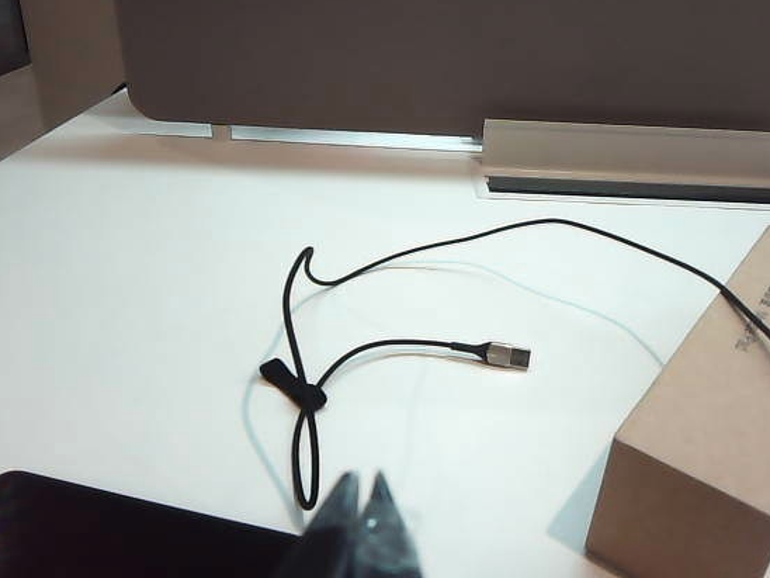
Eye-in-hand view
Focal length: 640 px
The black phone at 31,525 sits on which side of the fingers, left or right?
Should be left.
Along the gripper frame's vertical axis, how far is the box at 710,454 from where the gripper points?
In gripper coordinates, the vertical correction needed to align with the box at 710,454 is 11.7 centimeters down.
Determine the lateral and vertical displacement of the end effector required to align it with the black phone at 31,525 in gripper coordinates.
Go 16.1 centimeters to the left and 15.9 centimeters down.
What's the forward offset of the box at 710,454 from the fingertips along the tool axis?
11.8 centimeters from the fingertips.
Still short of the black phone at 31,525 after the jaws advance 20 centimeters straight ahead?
No
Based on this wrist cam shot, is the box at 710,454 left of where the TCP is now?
No
